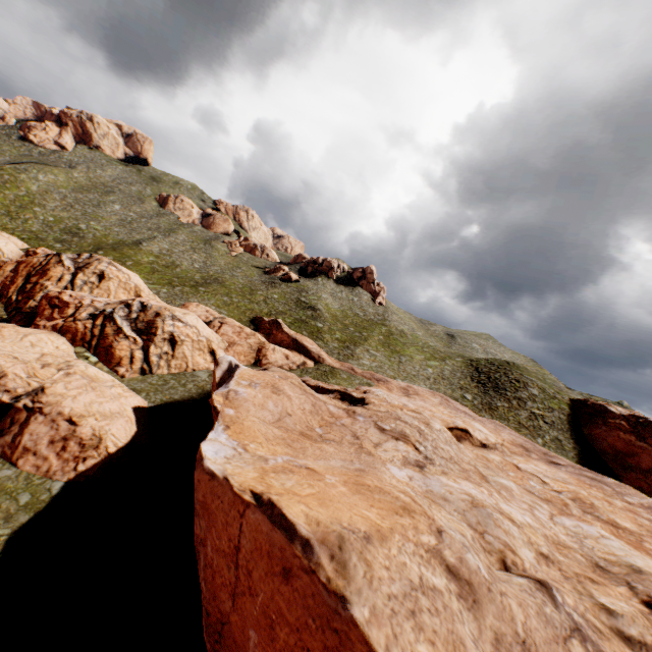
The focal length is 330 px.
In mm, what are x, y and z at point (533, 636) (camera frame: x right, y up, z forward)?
(6797, -10170, 10688)

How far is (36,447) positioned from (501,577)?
26.4m

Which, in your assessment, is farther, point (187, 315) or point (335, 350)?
point (335, 350)

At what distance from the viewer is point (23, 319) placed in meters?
35.3

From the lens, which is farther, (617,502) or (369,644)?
(617,502)

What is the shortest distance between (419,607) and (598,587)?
12.2m

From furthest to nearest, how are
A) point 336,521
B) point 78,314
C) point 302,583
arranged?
point 78,314
point 336,521
point 302,583

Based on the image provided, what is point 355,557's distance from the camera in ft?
30.2

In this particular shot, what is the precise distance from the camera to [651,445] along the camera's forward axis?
37.6 metres

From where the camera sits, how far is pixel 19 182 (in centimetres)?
7100

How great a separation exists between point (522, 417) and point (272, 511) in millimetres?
43990

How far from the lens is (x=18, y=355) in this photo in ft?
84.4

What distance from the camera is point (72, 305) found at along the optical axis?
114 feet

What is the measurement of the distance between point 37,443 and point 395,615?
23696mm

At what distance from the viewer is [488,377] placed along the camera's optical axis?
51.9 m

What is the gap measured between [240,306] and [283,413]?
4029 cm

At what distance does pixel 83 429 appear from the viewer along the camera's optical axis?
21.6m

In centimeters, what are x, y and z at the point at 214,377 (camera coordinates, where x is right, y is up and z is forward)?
(-910, -420, 2659)

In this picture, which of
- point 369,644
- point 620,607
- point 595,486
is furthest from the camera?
point 595,486

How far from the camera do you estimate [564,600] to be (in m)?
12.8

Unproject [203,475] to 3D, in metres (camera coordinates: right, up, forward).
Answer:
(-4.94, -6.00, 13.11)

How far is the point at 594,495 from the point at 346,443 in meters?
21.3

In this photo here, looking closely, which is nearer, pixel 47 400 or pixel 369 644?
pixel 369 644
